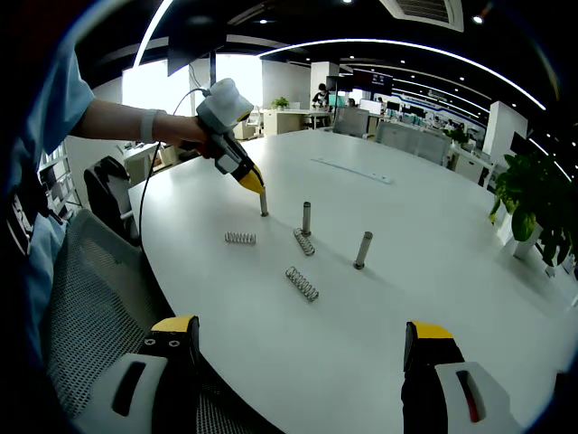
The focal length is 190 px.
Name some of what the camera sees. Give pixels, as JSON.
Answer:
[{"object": "mesh chair", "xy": [99, 298]}]

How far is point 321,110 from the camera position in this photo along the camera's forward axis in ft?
11.60

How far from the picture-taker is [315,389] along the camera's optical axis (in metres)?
0.14

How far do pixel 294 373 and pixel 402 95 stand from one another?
657.5 cm

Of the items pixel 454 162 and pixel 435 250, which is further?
pixel 454 162

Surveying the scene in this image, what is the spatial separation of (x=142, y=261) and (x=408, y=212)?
57.0 cm

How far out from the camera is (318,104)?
3.61 meters

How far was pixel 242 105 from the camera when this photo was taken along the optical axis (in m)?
0.23

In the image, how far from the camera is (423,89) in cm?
356.4

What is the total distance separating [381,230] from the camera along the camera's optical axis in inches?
13.20

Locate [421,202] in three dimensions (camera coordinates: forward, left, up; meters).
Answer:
(0.435, -0.332, 0.077)

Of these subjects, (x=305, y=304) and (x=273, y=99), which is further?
(x=273, y=99)

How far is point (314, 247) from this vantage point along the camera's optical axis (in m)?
0.30

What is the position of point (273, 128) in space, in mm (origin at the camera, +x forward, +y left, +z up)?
(3679, 528, 2183)

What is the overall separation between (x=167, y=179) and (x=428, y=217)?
0.79 metres

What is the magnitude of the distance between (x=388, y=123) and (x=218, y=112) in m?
1.10

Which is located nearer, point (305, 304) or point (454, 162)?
point (305, 304)

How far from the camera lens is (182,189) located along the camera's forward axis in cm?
46.7
